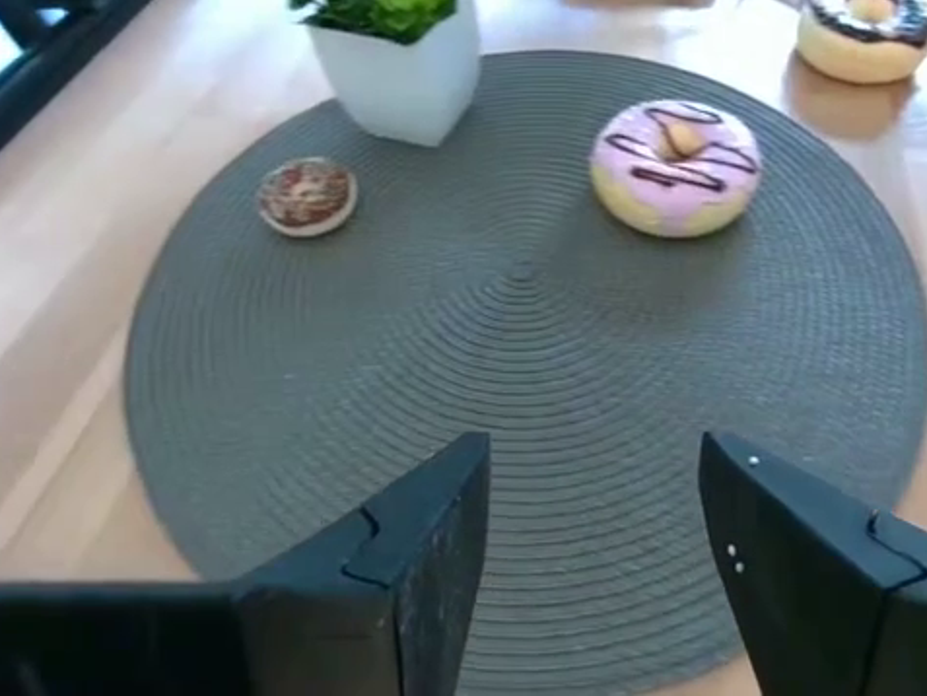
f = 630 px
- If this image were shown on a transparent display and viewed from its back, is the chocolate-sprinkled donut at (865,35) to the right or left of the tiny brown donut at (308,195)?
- Left
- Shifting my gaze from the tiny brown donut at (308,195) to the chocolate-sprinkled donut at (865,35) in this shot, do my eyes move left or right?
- Right
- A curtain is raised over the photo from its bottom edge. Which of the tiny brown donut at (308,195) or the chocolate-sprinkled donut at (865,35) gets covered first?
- The tiny brown donut
